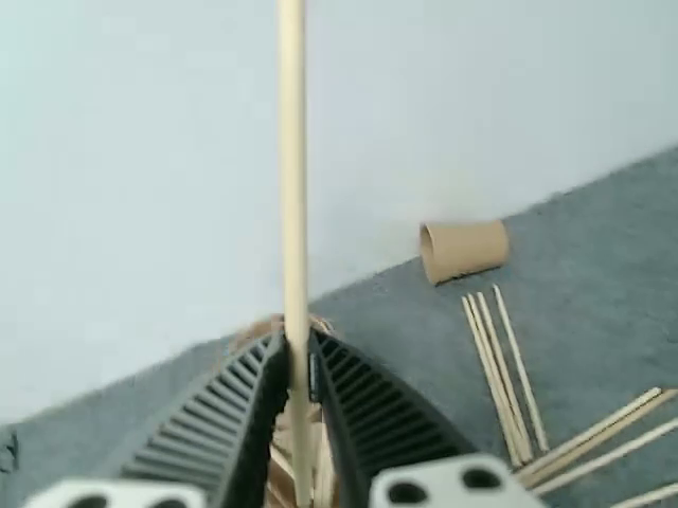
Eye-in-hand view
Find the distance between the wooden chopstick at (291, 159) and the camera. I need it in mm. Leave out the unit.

113

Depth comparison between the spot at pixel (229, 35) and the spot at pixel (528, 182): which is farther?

spot at pixel (528, 182)

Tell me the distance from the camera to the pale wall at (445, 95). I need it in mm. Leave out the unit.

487

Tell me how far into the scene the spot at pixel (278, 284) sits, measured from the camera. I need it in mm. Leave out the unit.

575

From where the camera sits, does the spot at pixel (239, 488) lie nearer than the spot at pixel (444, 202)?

Yes.

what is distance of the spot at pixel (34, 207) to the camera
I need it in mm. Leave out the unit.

449

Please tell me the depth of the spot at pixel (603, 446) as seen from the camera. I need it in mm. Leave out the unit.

372

